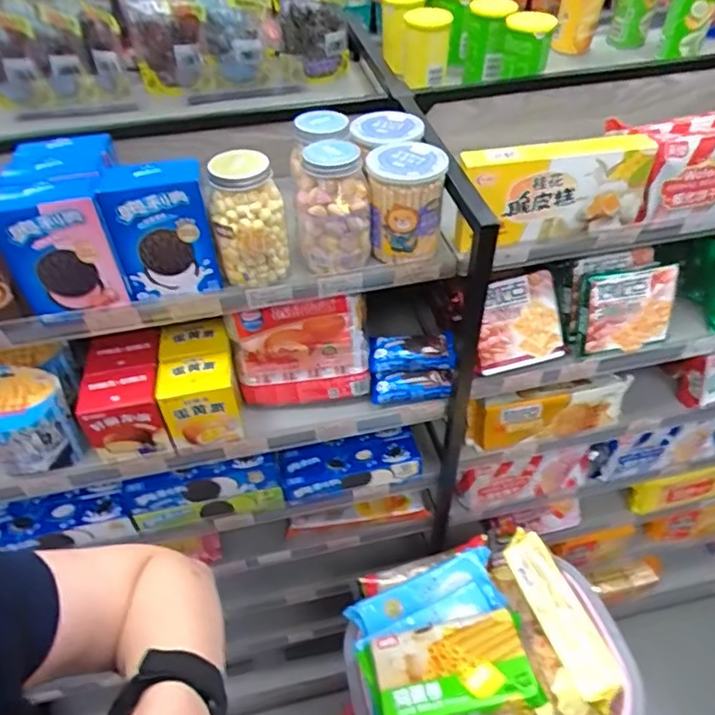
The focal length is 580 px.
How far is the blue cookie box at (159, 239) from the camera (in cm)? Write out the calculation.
Opposite edges: (143, 163), (171, 295)
True size ≈ 14.4 cm
Size in the image = √((171 - 143)² + (295 - 163)²) = 135 px
Distance = focal length · true size / size in the image = 580 · 14.4 / 135 = 61.9 cm
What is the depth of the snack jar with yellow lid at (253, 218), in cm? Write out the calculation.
Opposite edges: (235, 149), (260, 286)
True size ≈ 14.9 cm
Size in the image = √((260 - 235)² + (286 - 149)²) = 139 px
Distance = focal length · true size / size in the image = 580 · 14.9 / 139 = 62.2 cm
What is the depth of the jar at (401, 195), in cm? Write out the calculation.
Opposite edges: (407, 142), (406, 263)
True size ≈ 13.9 cm
Size in the image = √((407 - 406)² + (263 - 142)²) = 121 px
Distance = focal length · true size / size in the image = 580 · 13.9 / 121 = 66.6 cm
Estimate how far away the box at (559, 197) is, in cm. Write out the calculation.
Opposite edges: (461, 166), (657, 143)
True size ≈ 23.1 cm
Size in the image = √((657 - 461)² + (166 - 143)²) = 197 px
Distance = focal length · true size / size in the image = 580 · 23.1 / 197 = 68.0 cm
